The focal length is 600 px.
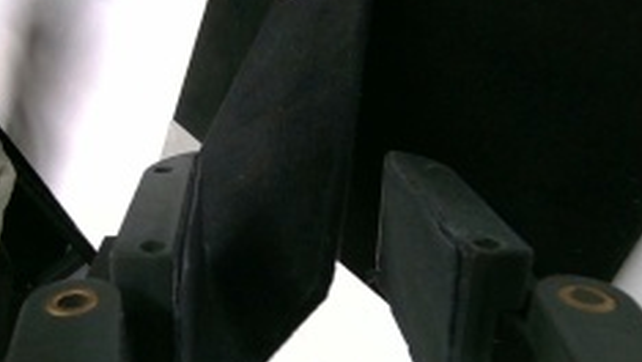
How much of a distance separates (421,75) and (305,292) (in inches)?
3.95

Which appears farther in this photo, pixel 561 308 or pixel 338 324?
pixel 338 324

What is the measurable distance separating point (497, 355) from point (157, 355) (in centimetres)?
4.3

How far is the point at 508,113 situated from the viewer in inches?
5.85

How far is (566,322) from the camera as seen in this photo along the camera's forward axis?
0.069 meters

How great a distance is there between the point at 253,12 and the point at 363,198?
0.079 metres

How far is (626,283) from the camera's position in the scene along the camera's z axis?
5.27 inches

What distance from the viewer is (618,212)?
0.439 feet

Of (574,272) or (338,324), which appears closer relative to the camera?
(574,272)

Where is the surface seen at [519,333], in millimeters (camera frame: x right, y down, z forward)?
(23, 18, 76)

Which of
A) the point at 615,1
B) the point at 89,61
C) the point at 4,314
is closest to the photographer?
the point at 615,1

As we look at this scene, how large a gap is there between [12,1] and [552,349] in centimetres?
39.1

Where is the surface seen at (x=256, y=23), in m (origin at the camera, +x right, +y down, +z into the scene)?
(-0.023, -0.055, 0.206)

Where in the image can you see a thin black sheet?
[278,146]

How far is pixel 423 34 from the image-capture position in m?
0.163

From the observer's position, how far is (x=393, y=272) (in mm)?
107

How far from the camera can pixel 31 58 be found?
1.120 ft

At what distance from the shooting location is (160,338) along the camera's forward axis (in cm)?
7.4
